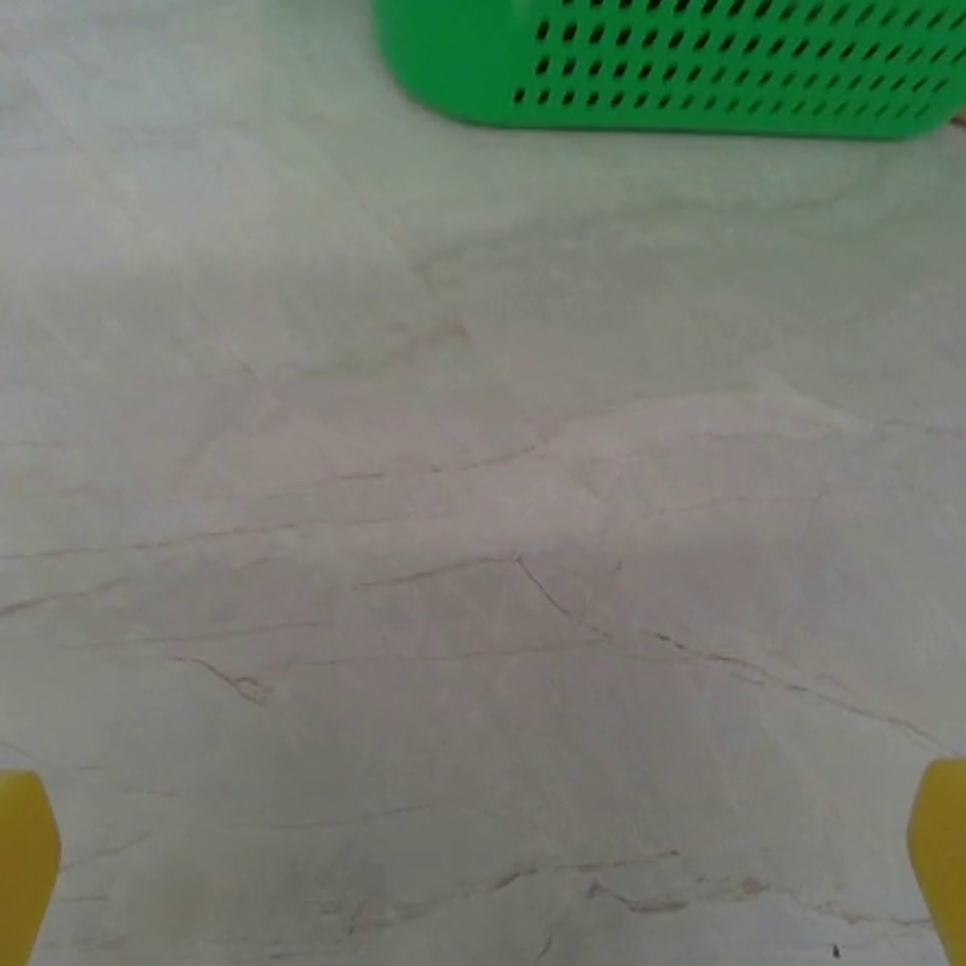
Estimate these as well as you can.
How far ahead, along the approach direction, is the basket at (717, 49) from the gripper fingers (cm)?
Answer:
19.2 cm
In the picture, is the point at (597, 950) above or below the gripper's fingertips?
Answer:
below
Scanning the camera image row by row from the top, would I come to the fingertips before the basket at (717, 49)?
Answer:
no
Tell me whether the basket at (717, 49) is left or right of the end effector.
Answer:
right
